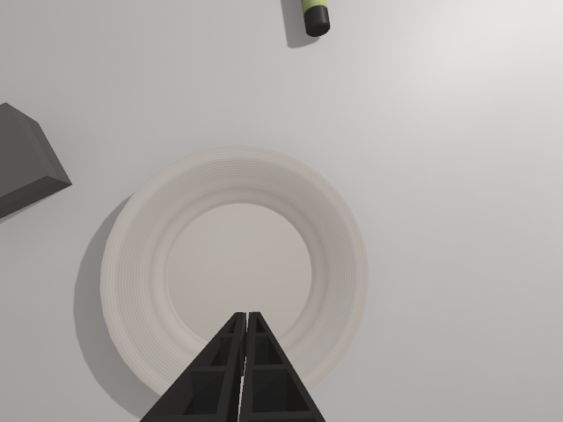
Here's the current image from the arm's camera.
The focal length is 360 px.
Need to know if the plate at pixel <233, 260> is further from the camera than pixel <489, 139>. no
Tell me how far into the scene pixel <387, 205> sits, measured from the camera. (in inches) 10.7 inches
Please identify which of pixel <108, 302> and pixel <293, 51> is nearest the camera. pixel <108, 302>
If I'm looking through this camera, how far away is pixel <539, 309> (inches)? 11.3 inches
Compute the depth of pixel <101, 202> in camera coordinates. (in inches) 9.3 inches
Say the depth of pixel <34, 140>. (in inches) 8.2 inches
